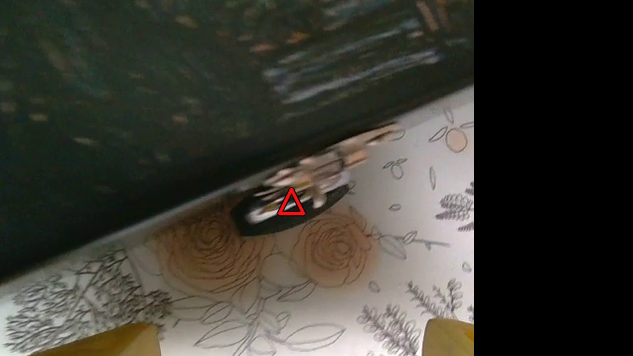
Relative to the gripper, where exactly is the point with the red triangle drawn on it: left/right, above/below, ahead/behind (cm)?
0.0 centimeters left, 3.4 centimeters up and 0.6 centimeters forward, gripper frame.
